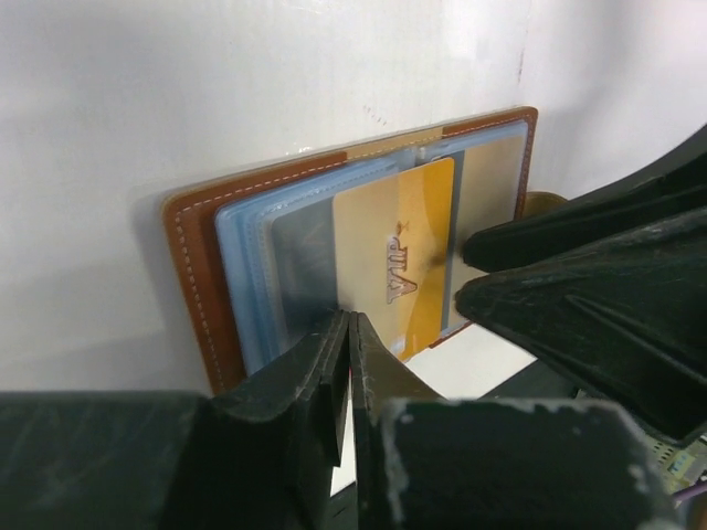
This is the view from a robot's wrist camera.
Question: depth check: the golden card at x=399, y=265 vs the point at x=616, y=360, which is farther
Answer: the golden card at x=399, y=265

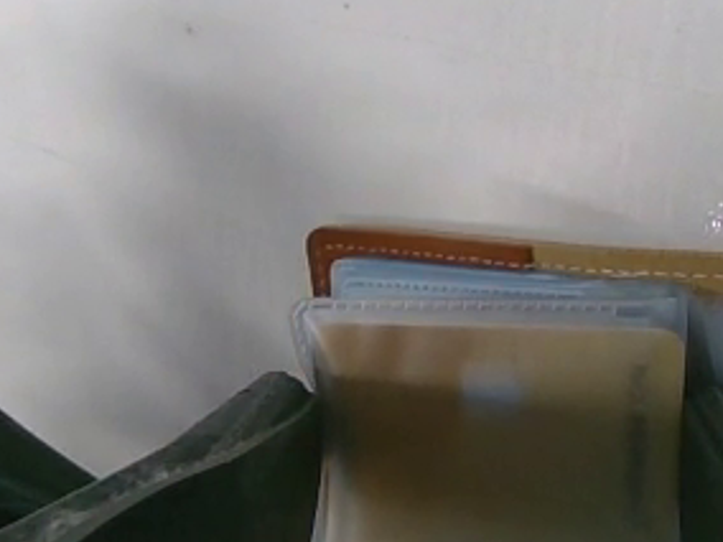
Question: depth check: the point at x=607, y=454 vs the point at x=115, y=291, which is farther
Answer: the point at x=115, y=291

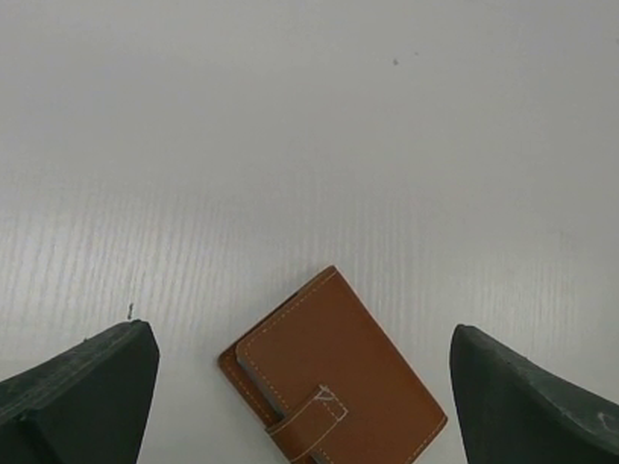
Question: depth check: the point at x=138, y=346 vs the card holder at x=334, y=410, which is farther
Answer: the card holder at x=334, y=410

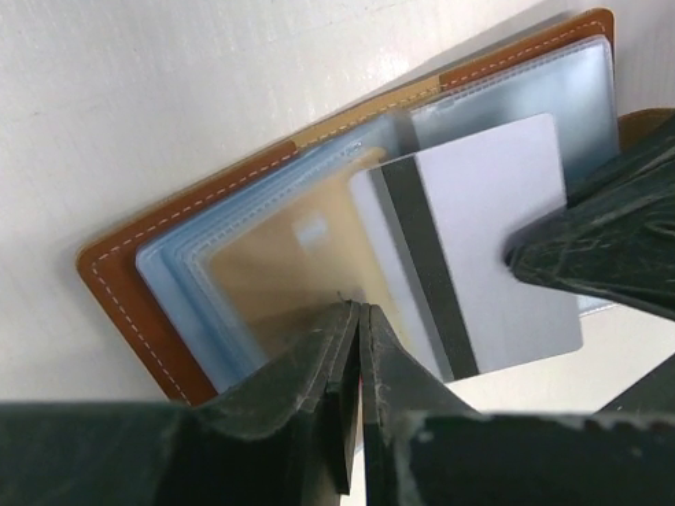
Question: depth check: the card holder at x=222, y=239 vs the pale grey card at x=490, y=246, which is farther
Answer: the pale grey card

